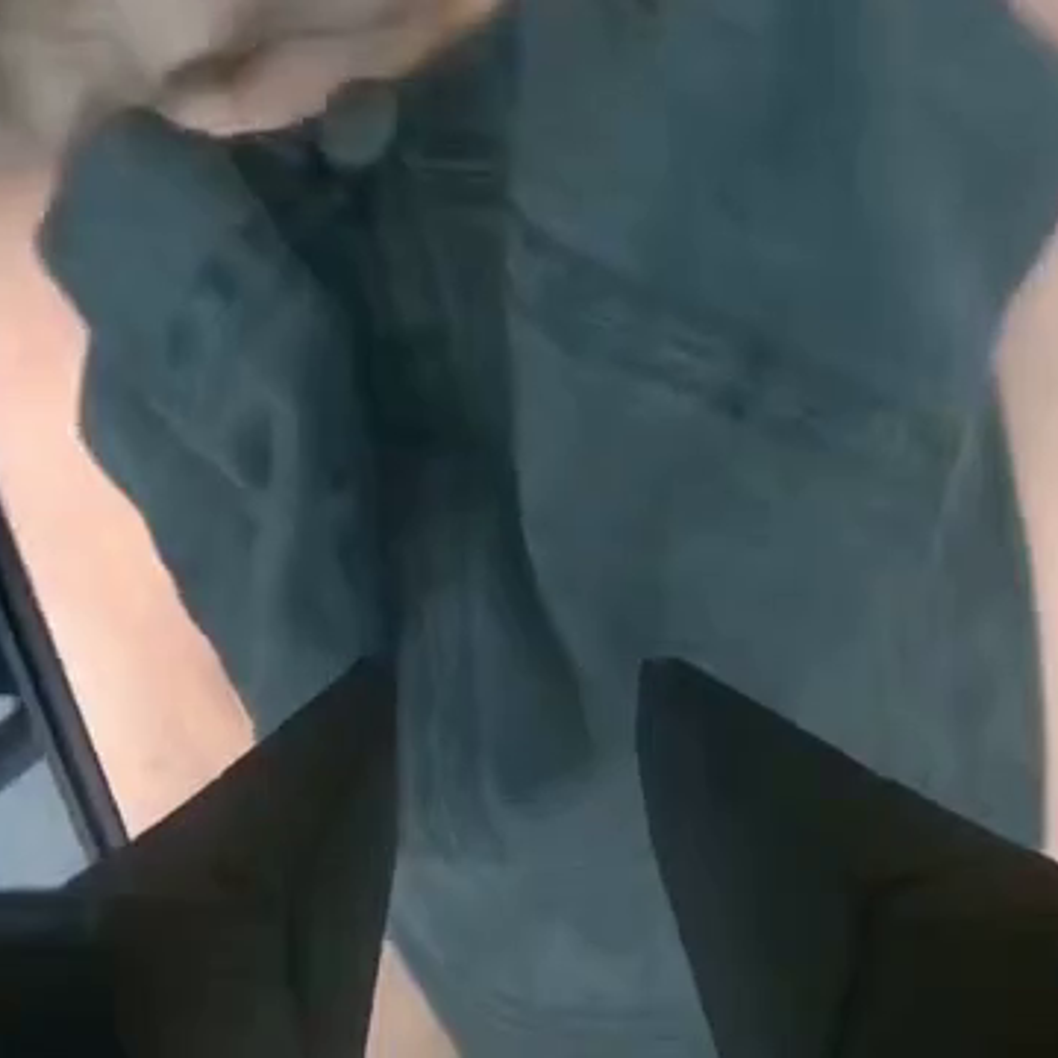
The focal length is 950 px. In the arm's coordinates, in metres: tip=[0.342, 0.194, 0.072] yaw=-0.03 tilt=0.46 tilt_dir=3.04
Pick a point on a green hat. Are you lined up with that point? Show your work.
Green hat: pixel (683, 383)
Going straight down, the gripper lands at: (660, 537)
Error right in the picture ≈ 0.000 m
Error up in the picture ≈ 0.026 m
Picture right, in the arm's axes = (cos(yaw), sin(yaw)) = (cos(-0.03), sin(-0.03)) = (1.000, -0.030)
Picture up, in the arm's axes = (-sin(yaw), cos(yaw)) = (0.030, 1.000)
Move = error right × picture right + error up × picture up = 0.000 × (1.000, -0.030) + 0.026 × (0.030, 1.000) = (0.001, 0.026) m
Target = tip + move = (0.342, 0.194) + (0.001, 0.026) = (0.343, 0.220) m
Distance to move = √(0.001² + 0.026²) = 0.026 m
Lined up (within 0.02 m)? 0.026 ≥ 0.02, so no
